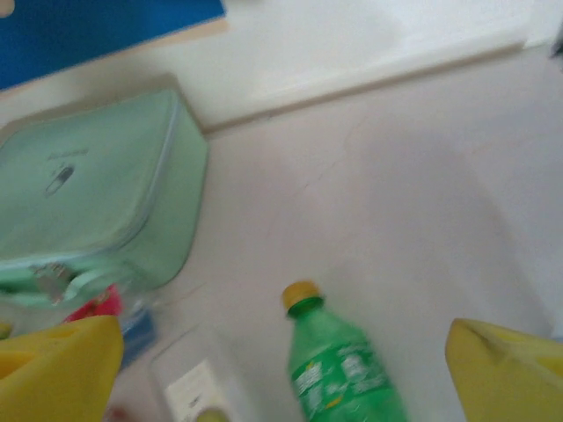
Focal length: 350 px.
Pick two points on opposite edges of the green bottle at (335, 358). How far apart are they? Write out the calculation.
Physical span ≈ 5.7 cm
Opposite edges: (290, 378), (371, 344)
Apparent span = √((371 − 290)² + (378 − 344)²) = 88 px
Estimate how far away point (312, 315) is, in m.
0.248
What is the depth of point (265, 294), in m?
0.316
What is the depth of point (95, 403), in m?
0.083
